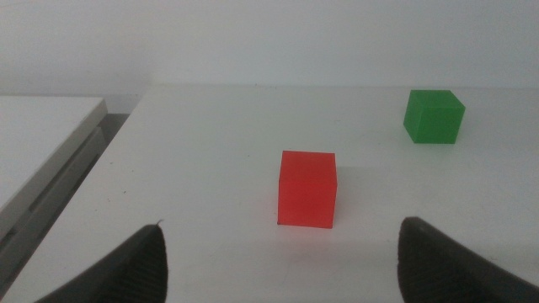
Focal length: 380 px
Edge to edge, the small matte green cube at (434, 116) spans 70 millimeters.
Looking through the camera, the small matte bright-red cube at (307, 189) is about 329 millimeters away.
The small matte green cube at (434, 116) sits 461 millimeters from the camera.
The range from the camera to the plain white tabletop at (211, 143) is 477 millimeters.
